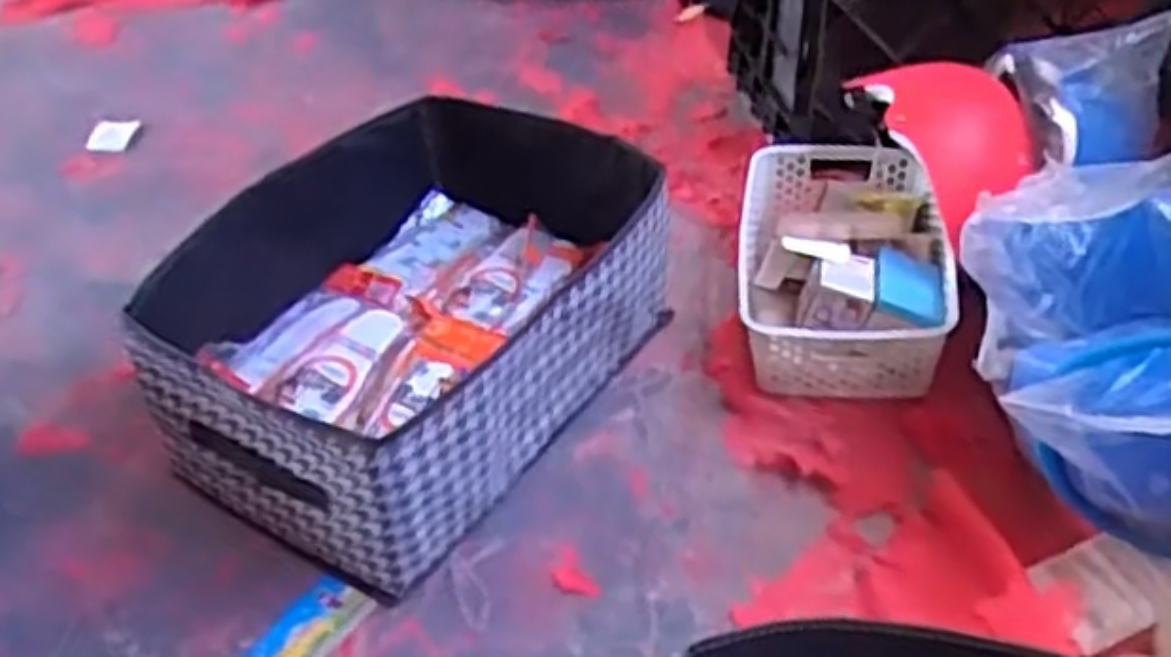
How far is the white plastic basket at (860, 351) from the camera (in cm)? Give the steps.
Edges: (848, 145), (848, 398)
True span ≈ 25.2 cm
Span in pixels = 398 − 145 = 253 px
Focal length ≈ 1190 px
Depth = focal length × true span ÷ span in pixels = 1190 × 25.2 ÷ 253 = 118.5 cm
